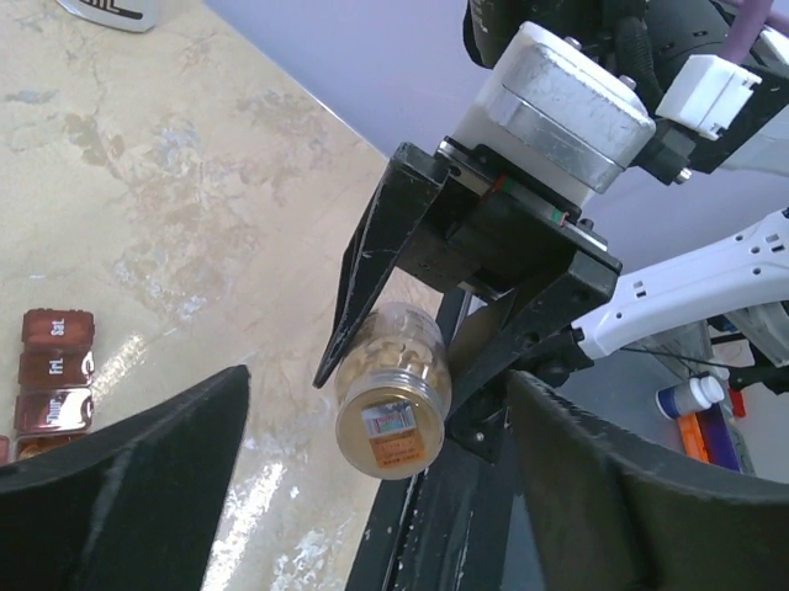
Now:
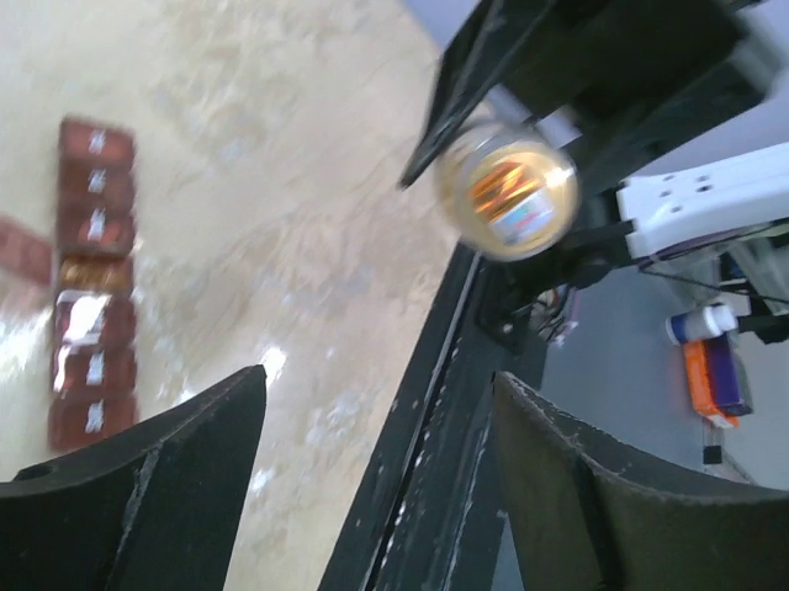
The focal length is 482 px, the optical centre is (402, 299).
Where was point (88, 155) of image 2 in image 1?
[50, 339]
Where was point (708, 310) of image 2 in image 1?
[694, 383]
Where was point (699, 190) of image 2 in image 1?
[638, 295]
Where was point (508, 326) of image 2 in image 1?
[480, 435]
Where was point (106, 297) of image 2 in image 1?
hidden
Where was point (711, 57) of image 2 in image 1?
[558, 256]
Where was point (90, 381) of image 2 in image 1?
hidden
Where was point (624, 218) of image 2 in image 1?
[574, 326]
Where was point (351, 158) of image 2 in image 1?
[312, 290]
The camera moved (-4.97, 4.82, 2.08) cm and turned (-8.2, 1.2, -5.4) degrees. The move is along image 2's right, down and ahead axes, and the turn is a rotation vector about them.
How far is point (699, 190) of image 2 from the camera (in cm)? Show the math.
In image 1: (638, 295)
Lens distortion: small
Corrected for the turn = (638, 295) rotated by (8.2, -1.2, 5.4) degrees = (630, 248)
Parallax in x = 630 - 699 = -69 px
Pixels from centre = 630 - 402 = 228 px
Depth = (focal length * move right - pixels from centre * move ahead) / parallax = (482 * (-4.97) - 228 * 2.08) / (-69) = (-2395.54 - 474.24) / (-69) = -2869.78 / (-69) = 41.6 cm
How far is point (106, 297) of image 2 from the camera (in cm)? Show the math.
In image 1: hidden, so can't triangulate
Depth ≈ 27.4 cm
